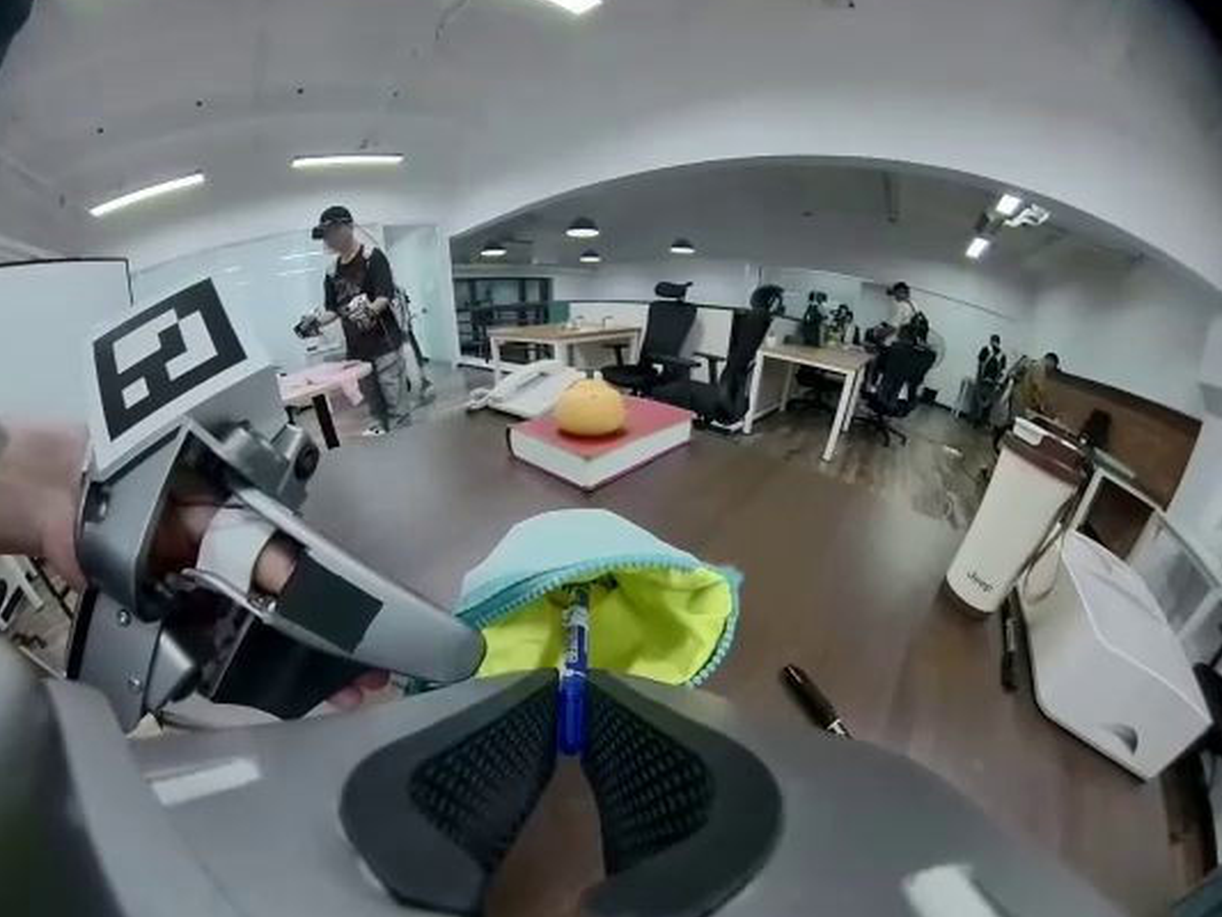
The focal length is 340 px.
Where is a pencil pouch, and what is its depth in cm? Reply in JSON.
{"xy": [663, 613], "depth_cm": 14.6}
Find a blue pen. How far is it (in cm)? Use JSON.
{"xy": [576, 615], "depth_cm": 12.9}
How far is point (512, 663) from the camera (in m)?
0.14
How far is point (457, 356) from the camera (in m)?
5.19
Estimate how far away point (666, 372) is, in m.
2.53
